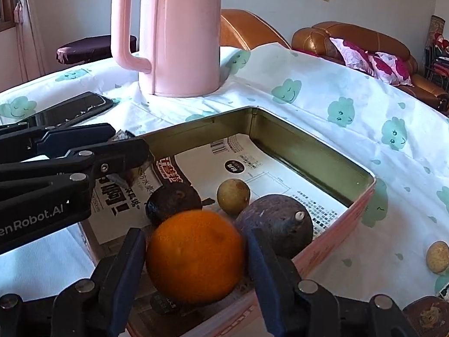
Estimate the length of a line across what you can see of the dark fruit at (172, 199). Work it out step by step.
Physical size ~ 3.8 cm
Opposite edges: (145, 211), (196, 190)
Size in the image = sqrt((196 - 145)**2 + (211 - 190)**2) = 55 px
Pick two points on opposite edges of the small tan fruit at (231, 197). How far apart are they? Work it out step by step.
Physical size ~ 2.7 cm
Opposite edges: (220, 209), (245, 183)
Size in the image = sqrt((245 - 220)**2 + (209 - 183)**2) = 36 px
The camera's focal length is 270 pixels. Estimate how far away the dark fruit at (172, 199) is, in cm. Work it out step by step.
Distance from the camera = focal length * physical size / size in the image = 270 * 3.8 / 55 = 18.7 cm
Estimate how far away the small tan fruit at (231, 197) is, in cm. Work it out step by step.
Distance from the camera = focal length * physical size / size in the image = 270 * 2.7 / 36 = 20.2 cm
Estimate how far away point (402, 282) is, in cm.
14.2
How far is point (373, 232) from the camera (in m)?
0.185
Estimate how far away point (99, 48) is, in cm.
155.3
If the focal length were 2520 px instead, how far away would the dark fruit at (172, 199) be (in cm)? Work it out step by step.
Distance from the camera = focal length * physical size / size in the image = 2520 * 3.8 / 55 = 174.1 cm
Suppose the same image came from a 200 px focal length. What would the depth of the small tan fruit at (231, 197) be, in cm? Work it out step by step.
Distance from the camera = focal length * physical size / size in the image = 200 * 2.7 / 36 = 15.0 cm
